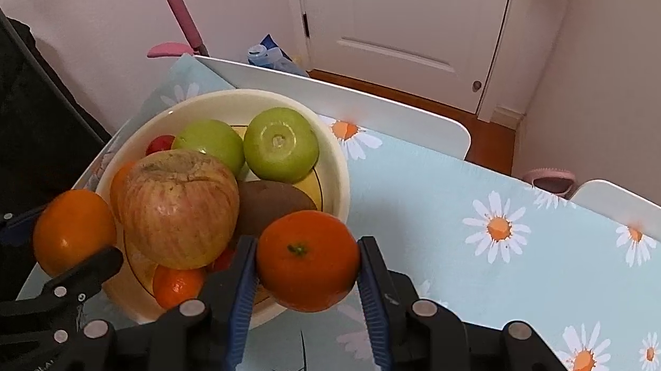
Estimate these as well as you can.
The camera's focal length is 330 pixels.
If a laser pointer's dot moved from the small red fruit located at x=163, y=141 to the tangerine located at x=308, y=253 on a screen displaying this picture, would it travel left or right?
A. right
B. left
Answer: A.
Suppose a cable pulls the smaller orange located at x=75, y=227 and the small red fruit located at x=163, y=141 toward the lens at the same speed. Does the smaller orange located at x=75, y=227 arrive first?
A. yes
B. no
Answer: A.
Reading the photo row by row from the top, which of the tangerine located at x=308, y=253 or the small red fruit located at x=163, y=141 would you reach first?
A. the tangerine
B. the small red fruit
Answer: B.
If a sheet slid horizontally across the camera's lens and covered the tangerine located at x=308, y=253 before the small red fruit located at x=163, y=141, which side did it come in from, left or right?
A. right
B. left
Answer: A.
